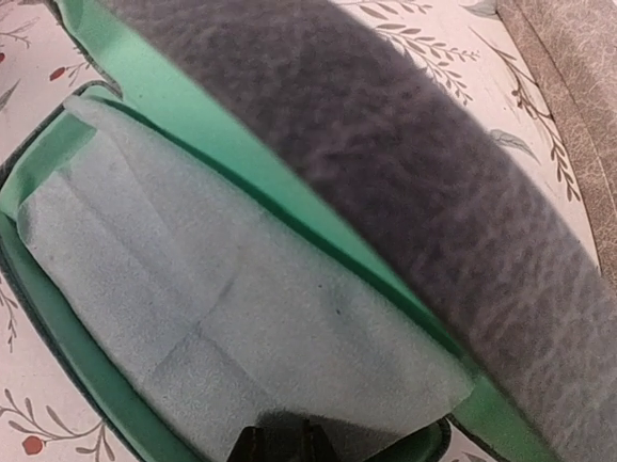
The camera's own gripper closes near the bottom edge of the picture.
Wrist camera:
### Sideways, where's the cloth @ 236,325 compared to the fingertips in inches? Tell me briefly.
It comes to 0.5 in to the left.

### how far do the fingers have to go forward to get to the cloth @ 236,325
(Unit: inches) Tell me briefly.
Around 0.7 in to go.

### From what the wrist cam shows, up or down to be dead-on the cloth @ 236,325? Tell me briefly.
Up, in the camera frame.

